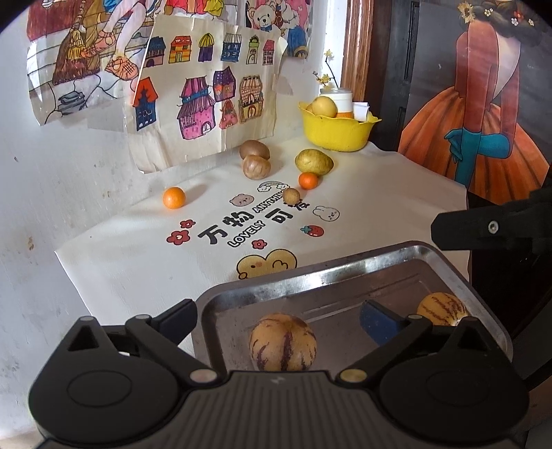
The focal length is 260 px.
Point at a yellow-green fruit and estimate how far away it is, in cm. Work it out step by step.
Location: (309, 161)
Opposite edges: (295, 158), (333, 166)
Apparent size = sqrt((333 - 295)^2 + (166 - 158)^2) = 39 px
Physical size ≈ 7.5 cm
Depth = focal length * physical size / apparent size = 260 * 7.5 / 39 = 50.0 cm
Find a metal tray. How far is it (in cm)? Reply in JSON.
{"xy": [326, 295], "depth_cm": 25.3}
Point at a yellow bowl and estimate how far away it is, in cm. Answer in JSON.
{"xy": [338, 134], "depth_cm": 56.1}
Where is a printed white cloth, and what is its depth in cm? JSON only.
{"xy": [152, 256], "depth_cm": 28.9}
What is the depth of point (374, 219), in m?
0.385
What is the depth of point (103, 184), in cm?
31.7
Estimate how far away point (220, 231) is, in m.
0.336
